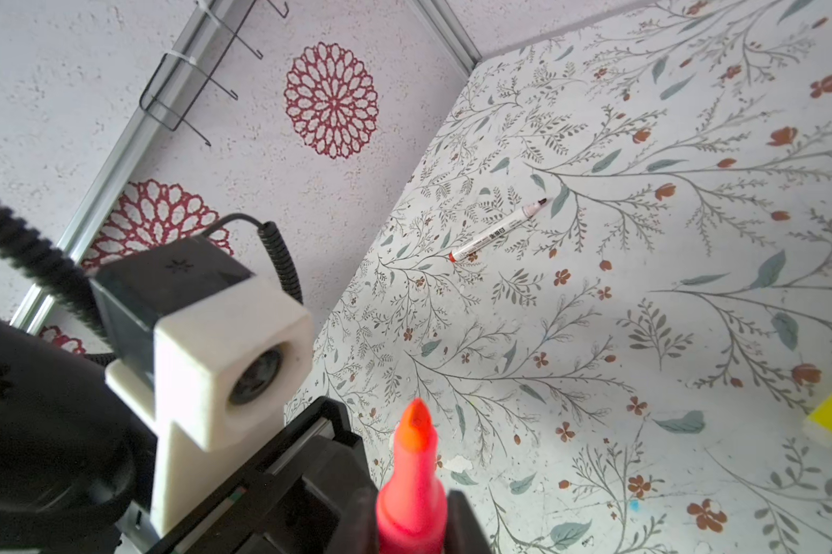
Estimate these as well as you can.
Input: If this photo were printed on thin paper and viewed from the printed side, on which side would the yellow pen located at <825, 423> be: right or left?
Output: Right
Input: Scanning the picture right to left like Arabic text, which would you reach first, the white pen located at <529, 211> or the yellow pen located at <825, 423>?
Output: The yellow pen
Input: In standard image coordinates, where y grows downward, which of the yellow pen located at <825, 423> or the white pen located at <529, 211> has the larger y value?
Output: The yellow pen
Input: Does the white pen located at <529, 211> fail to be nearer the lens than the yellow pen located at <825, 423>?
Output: Yes
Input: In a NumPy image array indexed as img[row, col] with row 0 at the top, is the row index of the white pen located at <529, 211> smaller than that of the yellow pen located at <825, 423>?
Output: Yes
